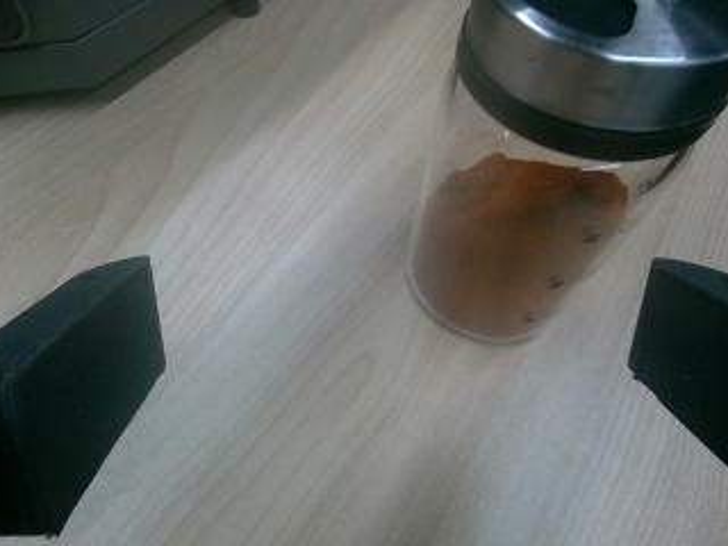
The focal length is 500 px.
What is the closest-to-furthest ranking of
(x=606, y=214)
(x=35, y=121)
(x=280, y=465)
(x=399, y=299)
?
(x=606, y=214) → (x=280, y=465) → (x=399, y=299) → (x=35, y=121)

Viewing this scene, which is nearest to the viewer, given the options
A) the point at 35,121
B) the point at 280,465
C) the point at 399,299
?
the point at 280,465

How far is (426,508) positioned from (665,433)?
0.07 m

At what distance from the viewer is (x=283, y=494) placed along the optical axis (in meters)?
0.12

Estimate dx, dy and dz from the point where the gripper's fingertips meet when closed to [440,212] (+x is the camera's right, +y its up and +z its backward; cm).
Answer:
(1.1, 1.7, -1.3)

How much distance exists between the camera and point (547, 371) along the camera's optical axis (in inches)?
5.78

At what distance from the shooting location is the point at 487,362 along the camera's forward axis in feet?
0.48

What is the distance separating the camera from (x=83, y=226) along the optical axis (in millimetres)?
168

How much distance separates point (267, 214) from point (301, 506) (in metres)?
0.10

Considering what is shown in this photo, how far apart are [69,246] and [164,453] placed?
0.266 feet

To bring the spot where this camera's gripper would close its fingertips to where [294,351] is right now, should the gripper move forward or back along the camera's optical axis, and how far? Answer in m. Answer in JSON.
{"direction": "forward", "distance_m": 0.035}

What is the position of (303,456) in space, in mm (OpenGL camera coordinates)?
(-16, -49, -130)

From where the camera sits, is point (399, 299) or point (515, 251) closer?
point (515, 251)

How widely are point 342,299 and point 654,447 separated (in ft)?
0.32

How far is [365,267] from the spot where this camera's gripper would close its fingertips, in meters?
0.05

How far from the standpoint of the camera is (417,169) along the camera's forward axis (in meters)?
0.19

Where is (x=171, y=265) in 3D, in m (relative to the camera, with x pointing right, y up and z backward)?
(-0.063, 0.003, -0.161)

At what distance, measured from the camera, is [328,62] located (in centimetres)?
22.5

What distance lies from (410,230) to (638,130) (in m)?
0.09

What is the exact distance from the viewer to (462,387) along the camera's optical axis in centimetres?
14.3

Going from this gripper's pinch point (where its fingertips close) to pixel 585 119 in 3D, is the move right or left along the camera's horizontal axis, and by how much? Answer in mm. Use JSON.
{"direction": "right", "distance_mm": 31}

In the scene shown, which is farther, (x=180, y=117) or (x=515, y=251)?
(x=180, y=117)

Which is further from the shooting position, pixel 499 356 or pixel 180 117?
pixel 180 117

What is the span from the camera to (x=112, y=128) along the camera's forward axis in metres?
0.20

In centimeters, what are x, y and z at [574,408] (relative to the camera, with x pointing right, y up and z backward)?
(6.0, -3.8, -14.1)

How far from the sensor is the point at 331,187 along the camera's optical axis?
18.3 cm
